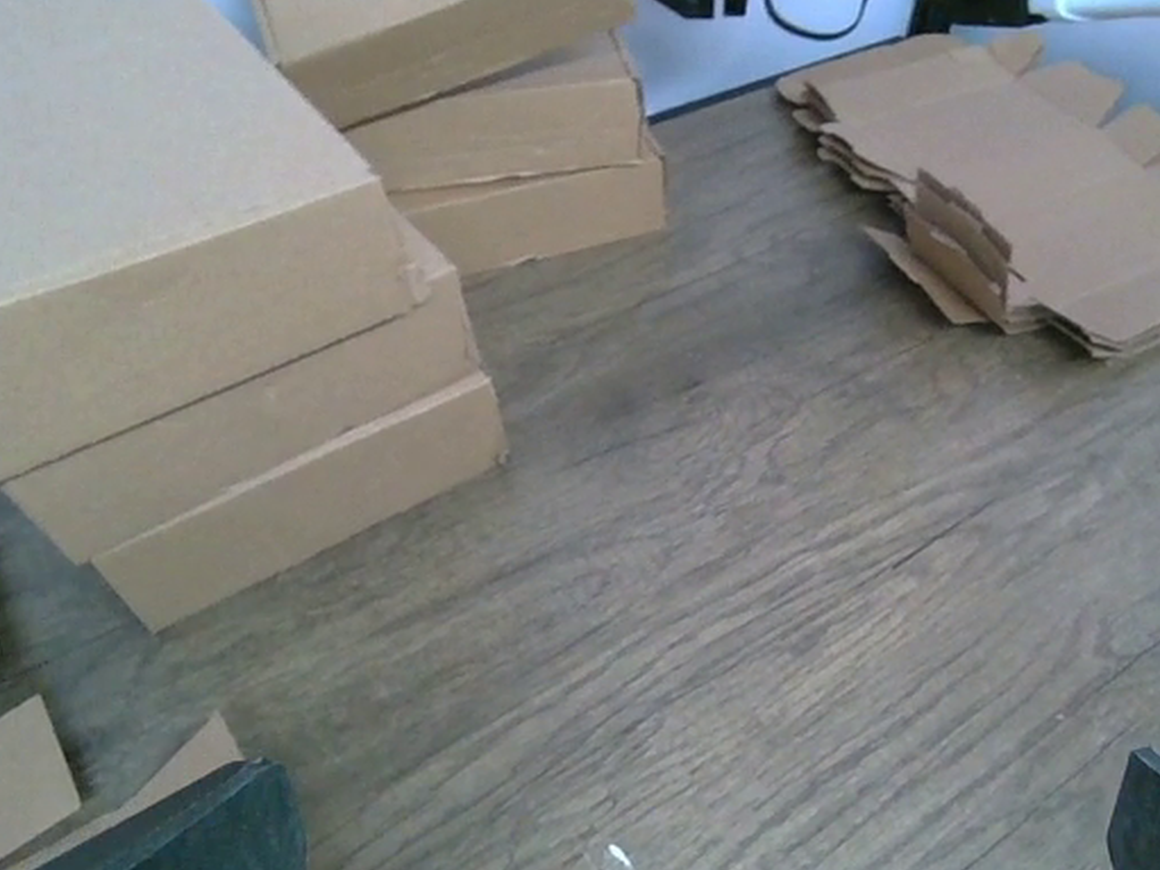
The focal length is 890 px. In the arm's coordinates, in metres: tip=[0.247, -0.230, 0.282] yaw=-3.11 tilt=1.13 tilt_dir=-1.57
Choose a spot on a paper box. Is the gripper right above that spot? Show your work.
Paper box: at (135, 480)
Where the gripper would land: below the image
Gap right in the image ≈ -0.205 m
Gap up in the image ≈ 0.184 m
Image right, in the arm's axes = (cos(yaw), sin(yaw)) = (cos(-3.11), sin(-3.11)) = (-1.000, -0.032)
Image up, in the arm's axes = (-sin(yaw), cos(yaw)) = (0.032, -1.000)
Move = gap right × image right + gap up × image up = -0.205 × (-1.000, -0.032) + 0.184 × (0.032, -1.000) = (0.211, -0.177) m
Goal = tip + move = (0.247, -0.230) + (0.211, -0.177) = (0.458, -0.407) m
Length of the move = √(0.211² + (-0.177)²) = 0.275 m
Lined up (within 0.02 m)? 0.275 ≥ 0.02, so no
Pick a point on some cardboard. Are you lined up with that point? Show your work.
Cardboard: at (271, 523)
Where the gripper would land: below the image
Gap right in the image ≈ -0.179 m
Gap up in the image ≈ 0.208 m
Image right, in the arm's axes = (cos(yaw), sin(yaw)) = (cos(-3.11), sin(-3.11)) = (-1.000, -0.032)
Image up, in the arm's axes = (-sin(yaw), cos(yaw)) = (0.032, -1.000)
Move = gap right × image right + gap up × image up = -0.179 × (-1.000, -0.032) + 0.208 × (0.032, -1.000) = (0.186, -0.202) m
Goal = tip + move = (0.247, -0.230) + (0.186, -0.202) = (0.433, -0.432) m
Length of the move = √(0.186² + (-0.202)²) = 0.275 m
Lined up (within 0.02 m)? 0.275 ≥ 0.02, so no
